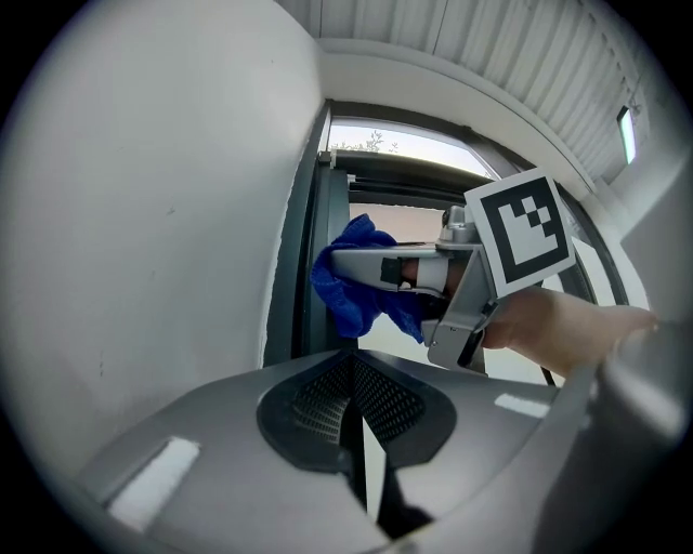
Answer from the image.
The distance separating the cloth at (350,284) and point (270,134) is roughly 20 cm.
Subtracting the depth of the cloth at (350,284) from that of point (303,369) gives -7 cm.
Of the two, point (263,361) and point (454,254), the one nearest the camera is point (454,254).
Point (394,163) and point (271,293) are 33 cm apart.
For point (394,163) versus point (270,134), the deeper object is point (394,163).
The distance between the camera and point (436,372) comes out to 7 cm.
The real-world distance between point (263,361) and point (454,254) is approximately 18 cm.
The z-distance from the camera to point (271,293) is 17 cm.
